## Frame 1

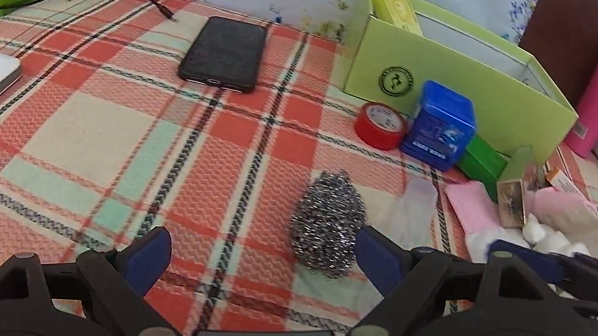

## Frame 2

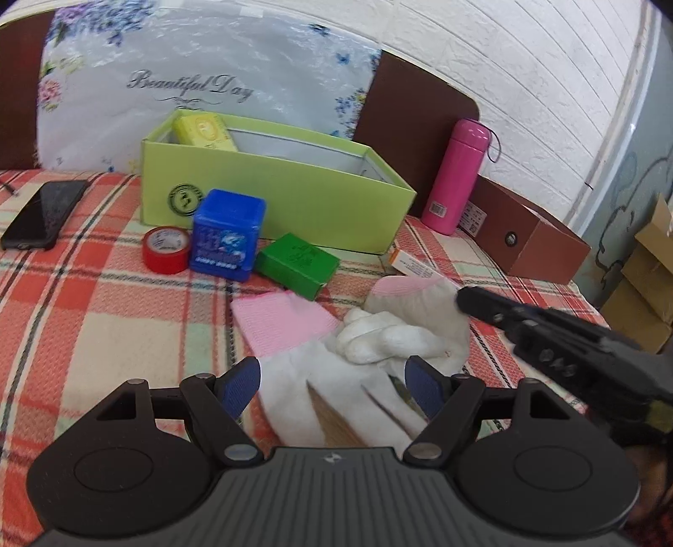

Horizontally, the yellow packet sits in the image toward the left.
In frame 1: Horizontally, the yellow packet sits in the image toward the right.
